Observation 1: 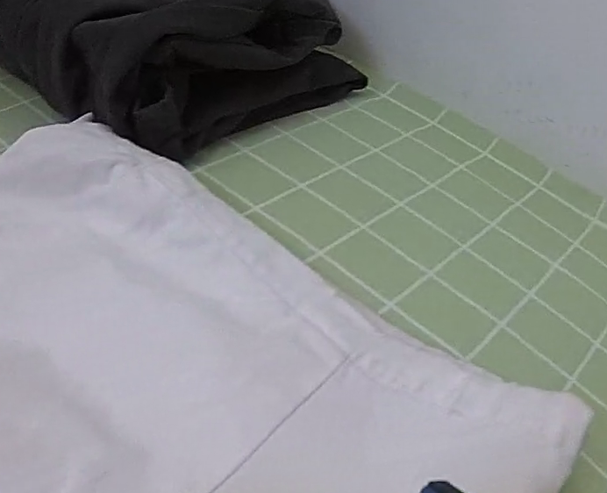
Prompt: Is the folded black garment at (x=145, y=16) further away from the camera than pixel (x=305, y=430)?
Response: Yes.

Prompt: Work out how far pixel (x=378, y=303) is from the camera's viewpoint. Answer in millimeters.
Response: Roughly 315 mm from the viewpoint.

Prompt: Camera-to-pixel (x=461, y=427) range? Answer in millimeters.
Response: 253 mm from the camera.

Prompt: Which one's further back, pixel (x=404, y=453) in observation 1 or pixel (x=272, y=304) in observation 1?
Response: Pixel (x=272, y=304) in observation 1 is further.

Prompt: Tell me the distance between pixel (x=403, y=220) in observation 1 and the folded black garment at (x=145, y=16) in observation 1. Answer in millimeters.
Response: roughly 181 mm

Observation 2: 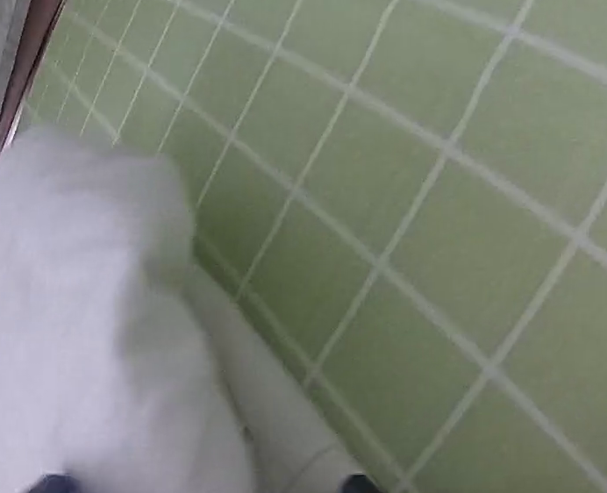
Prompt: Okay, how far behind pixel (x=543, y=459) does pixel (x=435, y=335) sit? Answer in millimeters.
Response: Pixel (x=435, y=335) sits 30 mm further back.

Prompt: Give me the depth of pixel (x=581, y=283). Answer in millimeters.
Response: Looks like 146 mm.

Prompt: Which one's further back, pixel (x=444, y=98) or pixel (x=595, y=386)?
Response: Pixel (x=444, y=98) is more distant.

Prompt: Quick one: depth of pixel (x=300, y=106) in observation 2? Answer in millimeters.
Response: 230 mm.

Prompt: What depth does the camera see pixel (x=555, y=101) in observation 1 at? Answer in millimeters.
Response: It's roughly 425 mm from the lens.

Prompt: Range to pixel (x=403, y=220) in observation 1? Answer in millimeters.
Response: About 375 mm from the camera.

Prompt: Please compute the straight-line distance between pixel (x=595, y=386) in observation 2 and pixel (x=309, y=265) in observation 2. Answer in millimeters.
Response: The distance is about 102 mm.

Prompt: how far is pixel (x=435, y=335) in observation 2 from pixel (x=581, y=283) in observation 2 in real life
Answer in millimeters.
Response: Just about 44 mm.

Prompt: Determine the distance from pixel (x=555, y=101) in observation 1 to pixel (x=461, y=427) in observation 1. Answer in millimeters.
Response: Just about 269 mm.

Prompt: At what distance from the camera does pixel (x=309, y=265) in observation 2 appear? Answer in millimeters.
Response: It's about 212 mm away.

